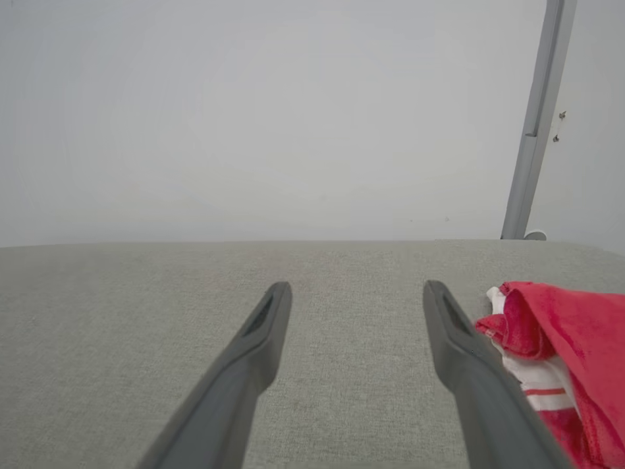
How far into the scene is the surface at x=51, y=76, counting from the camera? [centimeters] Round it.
56 cm
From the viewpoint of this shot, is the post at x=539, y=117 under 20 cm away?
No
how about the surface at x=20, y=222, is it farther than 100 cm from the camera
No
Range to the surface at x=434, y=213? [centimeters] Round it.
57 cm
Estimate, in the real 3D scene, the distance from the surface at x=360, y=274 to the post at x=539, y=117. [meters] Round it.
0.45 m
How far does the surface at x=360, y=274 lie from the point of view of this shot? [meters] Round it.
0.36 m
